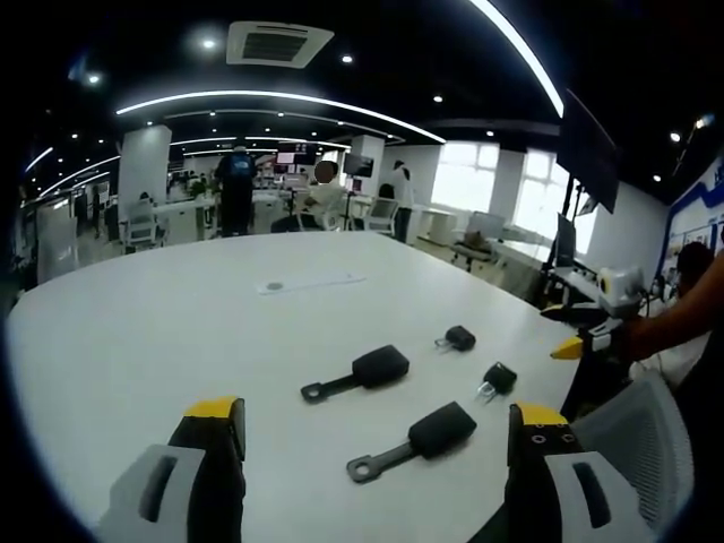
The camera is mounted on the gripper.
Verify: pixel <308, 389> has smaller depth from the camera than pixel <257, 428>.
nope
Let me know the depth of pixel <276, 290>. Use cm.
54.9 cm
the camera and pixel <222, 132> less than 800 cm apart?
yep
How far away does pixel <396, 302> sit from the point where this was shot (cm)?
57.7 cm
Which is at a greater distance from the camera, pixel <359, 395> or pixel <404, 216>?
pixel <404, 216>
